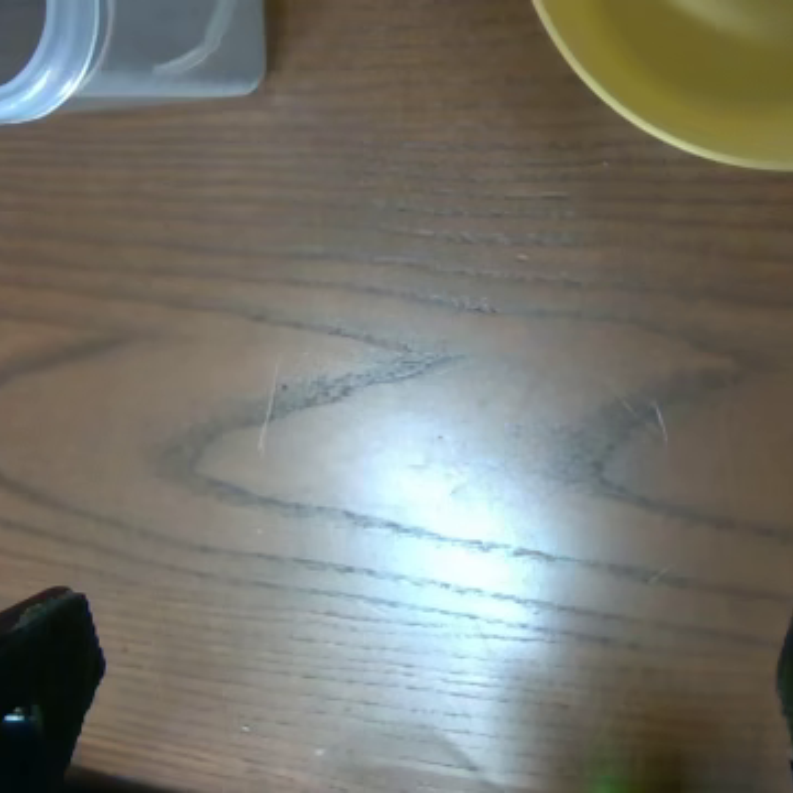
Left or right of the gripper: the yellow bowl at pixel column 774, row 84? right
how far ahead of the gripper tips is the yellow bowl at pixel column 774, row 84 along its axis 0.120 m
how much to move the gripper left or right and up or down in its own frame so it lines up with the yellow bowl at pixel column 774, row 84 right by 0.085 m; up by 0.068 m
